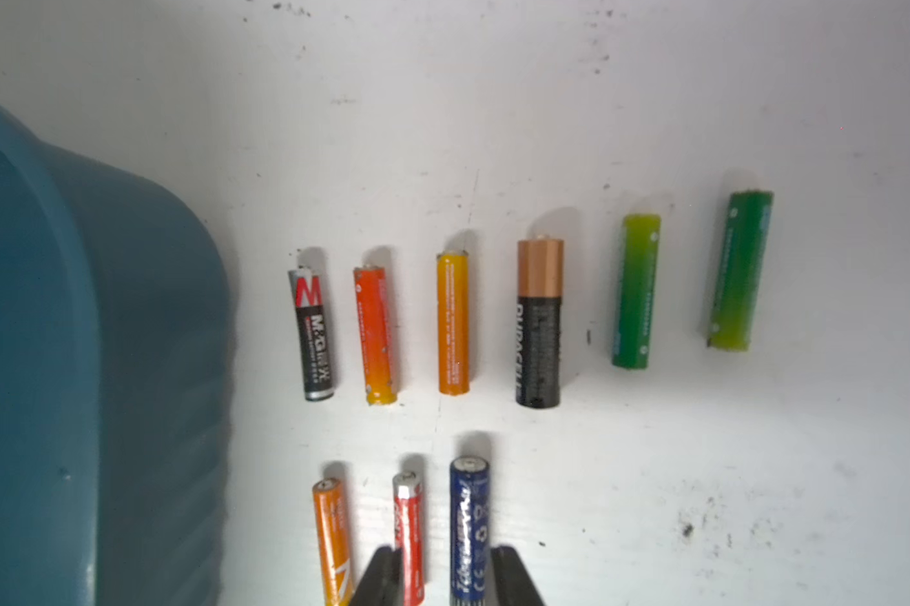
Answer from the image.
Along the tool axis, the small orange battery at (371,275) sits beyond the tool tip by seven centimetres.
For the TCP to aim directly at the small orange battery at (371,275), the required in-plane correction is two centimetres to the left and four centimetres up.
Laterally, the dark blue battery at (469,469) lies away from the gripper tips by one centimetre to the right.
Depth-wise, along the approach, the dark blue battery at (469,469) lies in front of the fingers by four centimetres.
